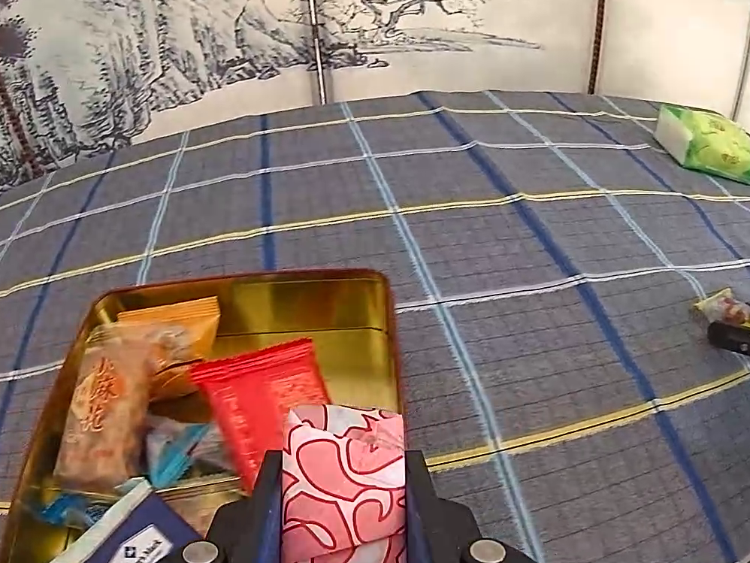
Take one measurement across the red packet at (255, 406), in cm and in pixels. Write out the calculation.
Real span: about 5.4 cm
Opposite edges: (217, 427), (319, 372)
Span in pixels = sqrt((319 - 217)^2 + (427 - 372)^2) = 116 px
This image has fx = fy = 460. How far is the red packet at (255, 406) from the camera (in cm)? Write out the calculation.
Depth = focal length * real span / span in pixels = 460 * 5.4 / 116 = 21.4 cm
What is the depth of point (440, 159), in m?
0.425
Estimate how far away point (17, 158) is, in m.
0.579
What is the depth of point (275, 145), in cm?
47.6
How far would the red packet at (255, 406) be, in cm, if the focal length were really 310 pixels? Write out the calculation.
Depth = focal length * real span / span in pixels = 310 * 5.4 / 116 = 14.4 cm
